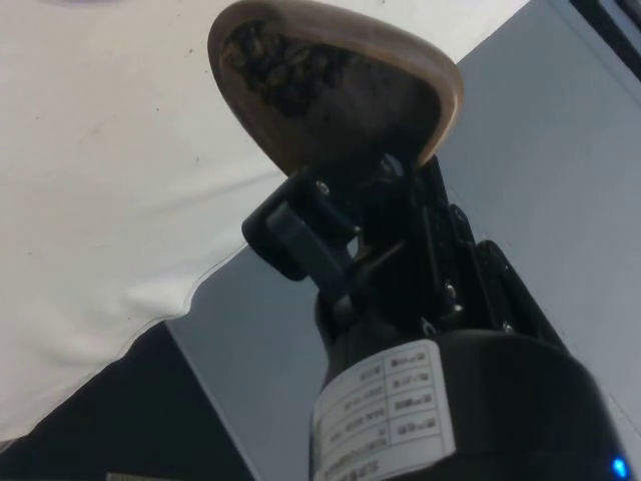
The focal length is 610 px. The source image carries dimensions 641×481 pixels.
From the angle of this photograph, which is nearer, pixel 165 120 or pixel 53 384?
pixel 165 120

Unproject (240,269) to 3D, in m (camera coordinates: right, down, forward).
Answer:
(-0.184, 0.039, 1.367)

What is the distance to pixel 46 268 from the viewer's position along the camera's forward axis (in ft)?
1.896

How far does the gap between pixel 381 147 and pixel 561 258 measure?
1.091 metres

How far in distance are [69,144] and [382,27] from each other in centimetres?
32.2

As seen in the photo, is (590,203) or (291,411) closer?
(590,203)

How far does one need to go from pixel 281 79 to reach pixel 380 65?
0.110 feet

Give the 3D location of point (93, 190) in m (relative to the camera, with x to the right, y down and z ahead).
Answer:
(-0.191, -0.051, 0.512)

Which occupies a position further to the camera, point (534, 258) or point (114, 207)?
point (534, 258)

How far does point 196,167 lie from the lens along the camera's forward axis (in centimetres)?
57.9

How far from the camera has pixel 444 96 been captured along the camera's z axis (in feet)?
0.646

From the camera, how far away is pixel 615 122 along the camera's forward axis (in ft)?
3.708

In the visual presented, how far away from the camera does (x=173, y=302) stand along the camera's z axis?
35.12 inches

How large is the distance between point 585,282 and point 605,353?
0.144 m

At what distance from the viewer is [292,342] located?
4.404 ft

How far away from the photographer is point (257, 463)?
1410 mm

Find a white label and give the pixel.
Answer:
(385,407)

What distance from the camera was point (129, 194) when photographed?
0.551 metres

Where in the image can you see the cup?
[337,85]
